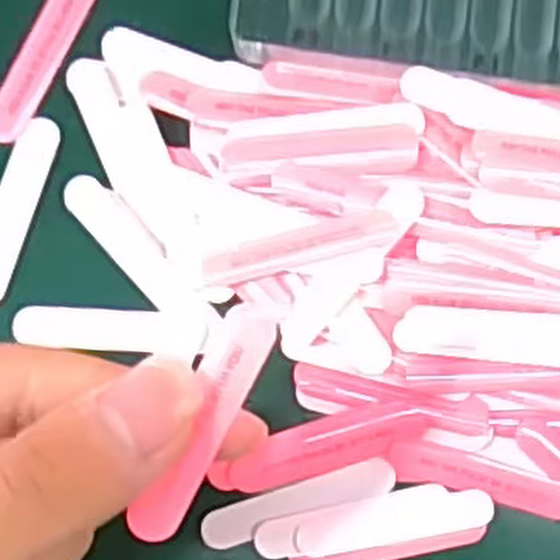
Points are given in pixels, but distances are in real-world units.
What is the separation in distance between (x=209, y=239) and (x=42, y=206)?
4.5 centimetres

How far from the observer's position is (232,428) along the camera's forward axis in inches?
7.17

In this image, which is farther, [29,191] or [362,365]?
[29,191]

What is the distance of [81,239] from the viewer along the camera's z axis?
0.255 m

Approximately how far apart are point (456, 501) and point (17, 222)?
0.443 feet

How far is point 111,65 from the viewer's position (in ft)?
0.874

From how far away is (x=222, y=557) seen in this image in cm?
23.2

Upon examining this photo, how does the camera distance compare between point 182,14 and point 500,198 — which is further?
point 182,14

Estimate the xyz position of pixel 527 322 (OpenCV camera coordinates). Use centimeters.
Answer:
(6.5, 1.1, 23.5)

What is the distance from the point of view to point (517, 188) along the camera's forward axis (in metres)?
0.241

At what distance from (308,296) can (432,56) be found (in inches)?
2.82

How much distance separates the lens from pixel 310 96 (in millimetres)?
254

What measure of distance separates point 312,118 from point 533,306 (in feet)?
0.249

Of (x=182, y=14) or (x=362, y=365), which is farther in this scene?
(x=182, y=14)

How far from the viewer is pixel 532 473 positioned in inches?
9.01

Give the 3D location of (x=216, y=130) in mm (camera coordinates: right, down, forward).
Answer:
(-15, -38, 257)

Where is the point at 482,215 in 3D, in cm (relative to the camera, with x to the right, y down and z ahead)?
(5.3, -1.7, 24.0)

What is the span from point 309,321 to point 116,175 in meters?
0.064

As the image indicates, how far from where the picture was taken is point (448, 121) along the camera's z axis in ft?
0.807

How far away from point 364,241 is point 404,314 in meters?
0.022

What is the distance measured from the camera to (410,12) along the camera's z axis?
0.840ft
